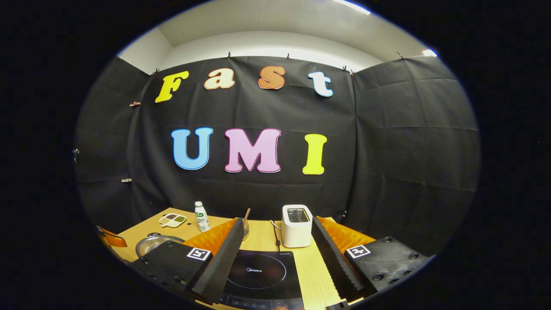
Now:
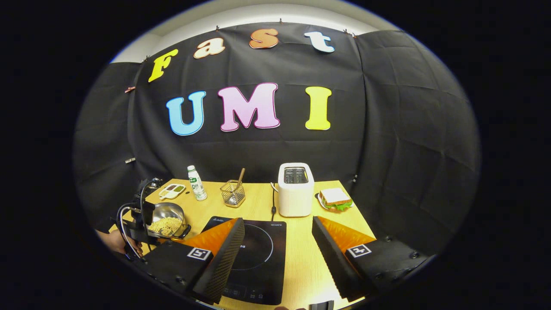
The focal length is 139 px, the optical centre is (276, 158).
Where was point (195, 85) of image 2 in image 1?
[203, 118]
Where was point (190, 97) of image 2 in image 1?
[197, 132]
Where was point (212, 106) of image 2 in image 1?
[218, 145]
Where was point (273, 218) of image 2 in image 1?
[280, 249]
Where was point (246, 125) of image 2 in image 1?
[249, 168]
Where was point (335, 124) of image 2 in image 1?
[328, 168]
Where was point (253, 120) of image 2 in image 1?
[256, 164]
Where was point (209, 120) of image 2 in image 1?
[214, 159]
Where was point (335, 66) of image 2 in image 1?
[332, 111]
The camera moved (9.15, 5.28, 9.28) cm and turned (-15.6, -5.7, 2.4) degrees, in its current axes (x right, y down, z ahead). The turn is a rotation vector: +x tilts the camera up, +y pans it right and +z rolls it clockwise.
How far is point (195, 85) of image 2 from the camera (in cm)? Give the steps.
In image 1: (203, 118)
Lens distortion: too large to triangulate
Depth ~ 67.0 cm
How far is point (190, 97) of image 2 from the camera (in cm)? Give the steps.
In image 1: (197, 132)
Lens distortion: too large to triangulate
Depth ~ 69.4 cm
